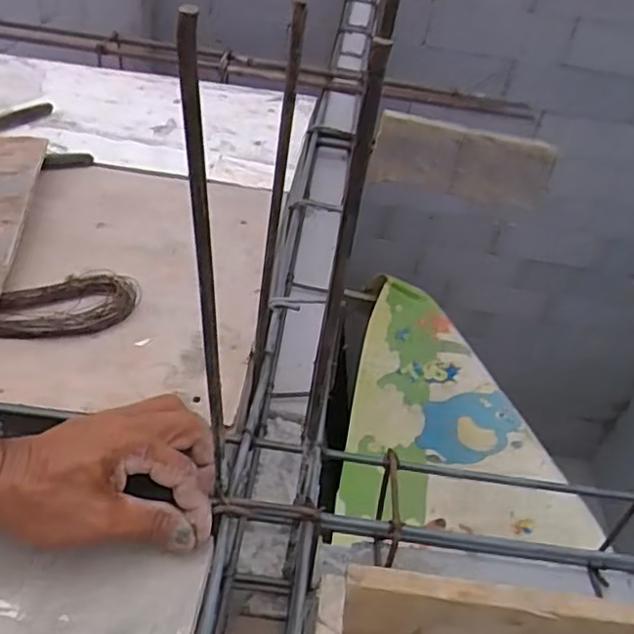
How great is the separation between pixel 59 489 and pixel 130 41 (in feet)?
2.665

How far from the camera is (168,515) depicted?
1.309 feet

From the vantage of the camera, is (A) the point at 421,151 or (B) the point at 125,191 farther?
(A) the point at 421,151

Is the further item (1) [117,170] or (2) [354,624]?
(1) [117,170]

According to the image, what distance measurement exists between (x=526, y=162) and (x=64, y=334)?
737mm

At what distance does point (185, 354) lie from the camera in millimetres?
534

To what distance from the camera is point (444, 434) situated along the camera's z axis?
2367mm

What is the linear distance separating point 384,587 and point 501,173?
713mm

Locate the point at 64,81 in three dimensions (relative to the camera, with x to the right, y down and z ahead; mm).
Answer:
(-362, -338, 906)

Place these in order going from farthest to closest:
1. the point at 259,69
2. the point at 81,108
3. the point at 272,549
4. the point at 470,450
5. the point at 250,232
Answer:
the point at 470,450 → the point at 259,69 → the point at 81,108 → the point at 250,232 → the point at 272,549

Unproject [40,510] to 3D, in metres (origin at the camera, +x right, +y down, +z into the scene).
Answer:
(-0.157, 0.110, 0.365)

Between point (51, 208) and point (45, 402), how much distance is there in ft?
0.869

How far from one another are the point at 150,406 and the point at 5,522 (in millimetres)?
109

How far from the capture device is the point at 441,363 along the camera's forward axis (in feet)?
8.359

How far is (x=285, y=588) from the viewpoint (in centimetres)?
50.0

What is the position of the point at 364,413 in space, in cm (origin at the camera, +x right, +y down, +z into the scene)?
(18.9, 38.1, 250.1)

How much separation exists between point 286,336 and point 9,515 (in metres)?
0.380

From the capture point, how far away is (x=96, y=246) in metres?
0.645

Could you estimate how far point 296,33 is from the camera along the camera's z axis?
336 mm

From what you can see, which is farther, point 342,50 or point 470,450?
point 470,450

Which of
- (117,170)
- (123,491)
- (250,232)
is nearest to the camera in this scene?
(123,491)

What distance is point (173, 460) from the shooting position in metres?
0.396

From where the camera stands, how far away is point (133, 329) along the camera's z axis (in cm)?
55.4
